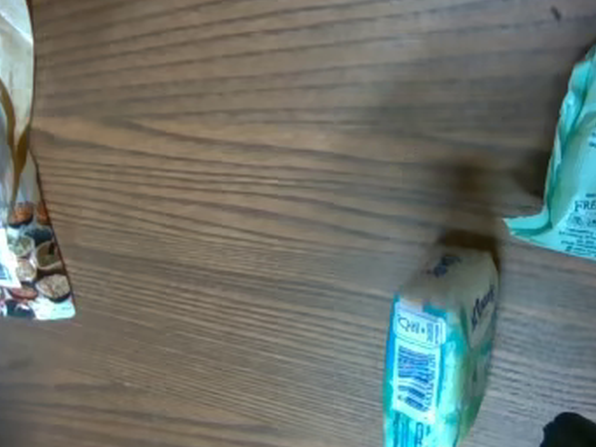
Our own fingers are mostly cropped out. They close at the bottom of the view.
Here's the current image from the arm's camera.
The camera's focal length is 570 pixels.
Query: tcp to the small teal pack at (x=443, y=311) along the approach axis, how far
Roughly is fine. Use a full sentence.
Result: Looking down the gripper's axis, the fingertips are behind the small teal pack at (x=443, y=311) by 8 cm.
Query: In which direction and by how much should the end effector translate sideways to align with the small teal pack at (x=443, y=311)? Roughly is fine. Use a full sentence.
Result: The left/right gap between the gripper fingers and the small teal pack at (x=443, y=311) measures 5 cm right.
